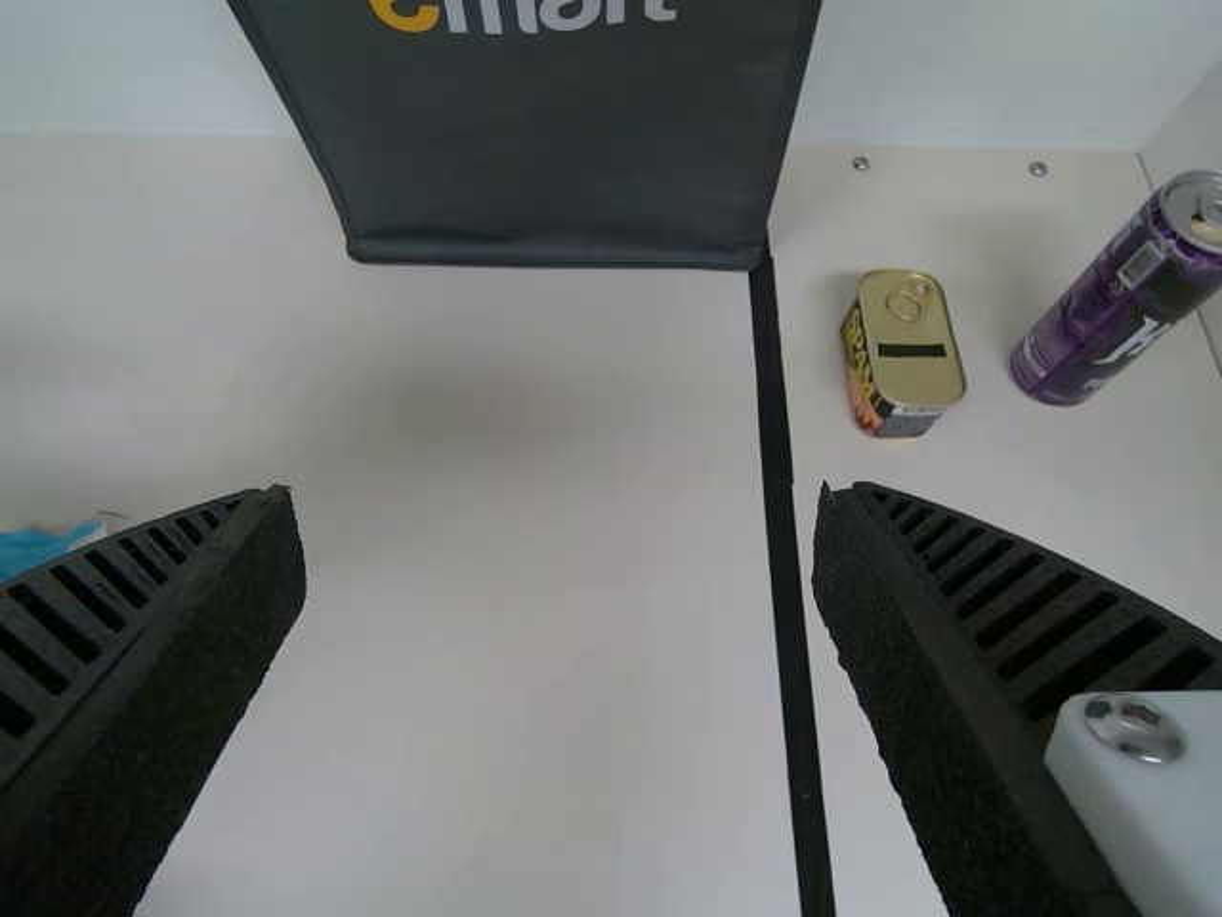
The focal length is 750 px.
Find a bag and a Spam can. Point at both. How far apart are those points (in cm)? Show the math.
Bag: pixel (482, 132), depth ≈ 44.7 cm
Spam can: pixel (902, 352), depth ≈ 46.4 cm
Gap across the image ≈ 28.8 cm
Depth gap = 46.4 - 44.7 = 1.7 cm
Total distance = √(gap across the image² + depth gap²) = √(28.8² + 1.7²) = 28.9 cm
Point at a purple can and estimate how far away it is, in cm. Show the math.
Pixel: (1159, 268)
Edge pixels: (1095, 258), (1169, 325)
Size in pixels = √((1169 - 1095)² + (325 - 258)²) = 100 px
Real size ≈ 5.2 cm
Depth = focal length · real size / size in pixels = 750 · 5.2 / 100 = 39.0 cm
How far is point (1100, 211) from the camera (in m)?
0.577
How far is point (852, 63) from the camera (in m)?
0.542
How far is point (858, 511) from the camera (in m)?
0.103
